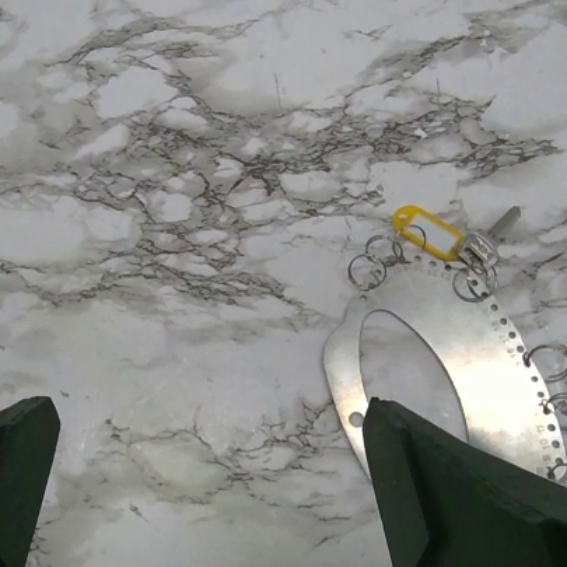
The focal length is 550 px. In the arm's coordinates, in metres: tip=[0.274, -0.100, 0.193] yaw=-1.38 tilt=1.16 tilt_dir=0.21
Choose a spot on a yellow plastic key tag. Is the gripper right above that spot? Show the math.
Yellow plastic key tag: at (417, 224)
Going straight down, the gripper lands at: (239, 461)
Error right in the image ≈ 0.116 m
Error up in the image ≈ 0.147 m
Image right, in the arm's axes = (cos(yaw), sin(yaw)) = (cos(-1.38), sin(-1.38)) = (0.190, -0.982)
Image up, in the arm's axes = (-sin(yaw), cos(yaw)) = (0.982, 0.190)
Move = error right × image right + error up × image up = 0.116 × (0.190, -0.982) + 0.147 × (0.982, 0.190) = (0.166, -0.086) m
Goal = tip + move = (0.274, -0.100) + (0.166, -0.086) = (0.440, -0.186) m
Distance to move = √(0.166² + (-0.086)²) = 0.187 m
Lined up (within 0.02 m)? 0.187 ≥ 0.02, so no
